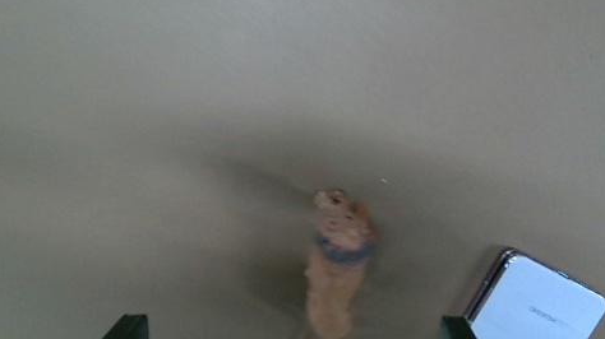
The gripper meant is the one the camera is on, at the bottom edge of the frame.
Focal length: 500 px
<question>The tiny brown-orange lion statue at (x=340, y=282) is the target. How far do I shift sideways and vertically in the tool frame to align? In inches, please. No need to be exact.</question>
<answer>1 inch to the right / 1 inch down.</answer>
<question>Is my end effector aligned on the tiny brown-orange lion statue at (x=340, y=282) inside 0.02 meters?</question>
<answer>no</answer>
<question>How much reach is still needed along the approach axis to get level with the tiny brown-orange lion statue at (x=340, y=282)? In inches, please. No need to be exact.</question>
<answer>Approx. 4 inches.</answer>
